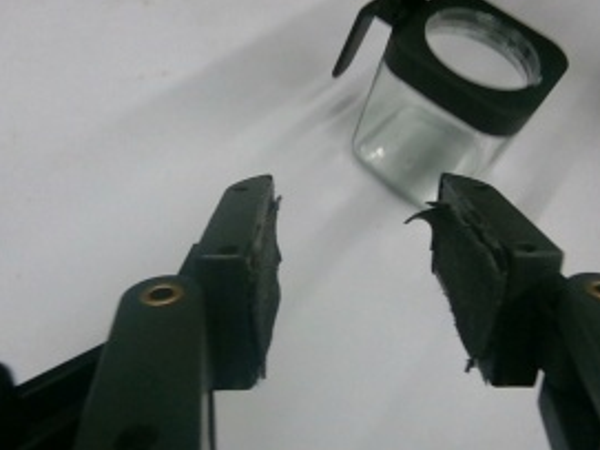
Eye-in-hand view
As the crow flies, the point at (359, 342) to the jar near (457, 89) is one hundred nineteen millimetres.
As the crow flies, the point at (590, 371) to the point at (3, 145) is two hundred sixty-eight millimetres.
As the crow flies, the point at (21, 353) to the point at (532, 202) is two hundred seventy-three millimetres.
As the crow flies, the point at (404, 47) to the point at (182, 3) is one hundred eighty-seven millimetres.
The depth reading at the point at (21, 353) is one hundred ninety-five millimetres.
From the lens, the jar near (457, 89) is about two hundred millimetres away.
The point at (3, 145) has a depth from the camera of two hundred forty-six millimetres.
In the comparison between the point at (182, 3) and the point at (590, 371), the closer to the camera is the point at (590, 371).
